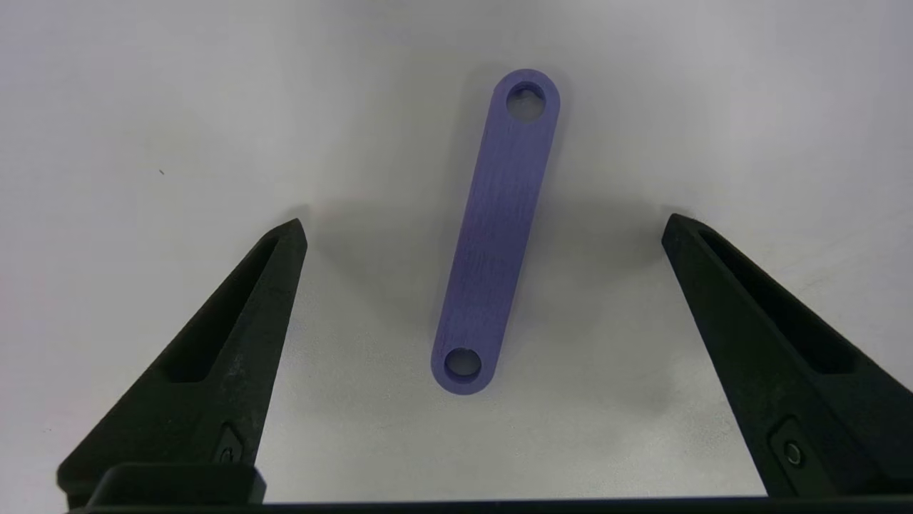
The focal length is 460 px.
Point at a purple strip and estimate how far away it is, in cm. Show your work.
Position in the image: (515, 148)
Opposite edges: (457, 393), (533, 70)
Span in pixels = sqrt((533 - 457)^2 + (393 - 70)^2) = 332 px
True span: about 8.8 cm
Depth = focal length * true span / span in pixels = 460 * 8.8 / 332 = 12.2 cm
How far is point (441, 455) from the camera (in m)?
0.134
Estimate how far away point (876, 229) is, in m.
0.122
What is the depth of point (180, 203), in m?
0.134
